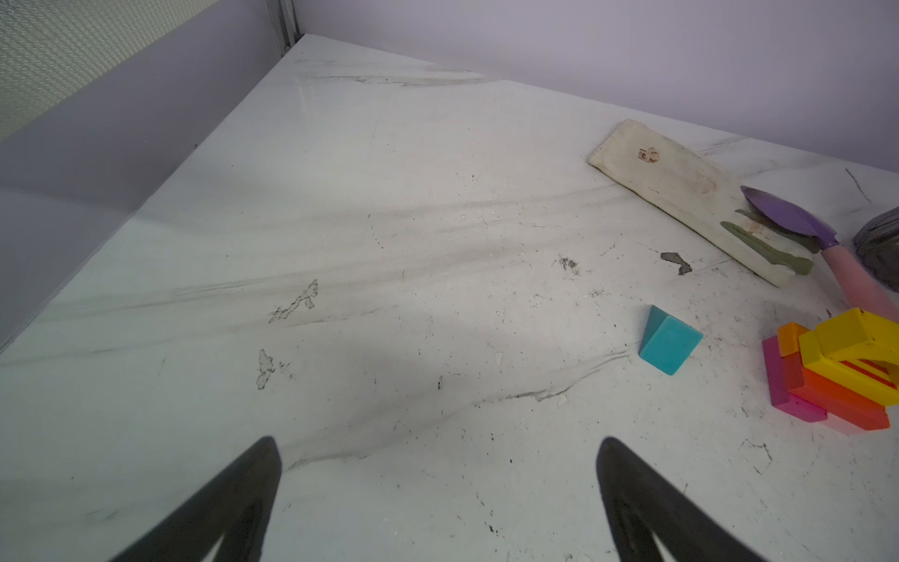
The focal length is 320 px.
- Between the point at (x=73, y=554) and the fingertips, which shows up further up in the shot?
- In the shot, the fingertips appear further up.
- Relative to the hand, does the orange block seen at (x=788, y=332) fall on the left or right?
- Right.
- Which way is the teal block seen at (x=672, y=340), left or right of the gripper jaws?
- It's right for the teal block seen at (x=672, y=340).
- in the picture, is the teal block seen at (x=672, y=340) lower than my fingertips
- No.
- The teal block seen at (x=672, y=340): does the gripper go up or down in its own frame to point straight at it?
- It's down in the gripper's frame.
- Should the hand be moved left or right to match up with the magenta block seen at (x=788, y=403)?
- I'm going with right.
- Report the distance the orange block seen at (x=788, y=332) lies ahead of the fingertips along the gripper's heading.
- Still 15.9 cm.
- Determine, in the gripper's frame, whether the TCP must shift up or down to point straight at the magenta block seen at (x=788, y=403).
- Shift down.
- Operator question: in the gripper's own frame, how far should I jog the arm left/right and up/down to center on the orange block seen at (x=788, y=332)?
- It's 30.3 cm right and 7.5 cm down.
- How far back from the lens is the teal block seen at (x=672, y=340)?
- Roughly 26.1 cm.
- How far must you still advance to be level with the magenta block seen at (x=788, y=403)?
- About 11.8 cm along the axis.
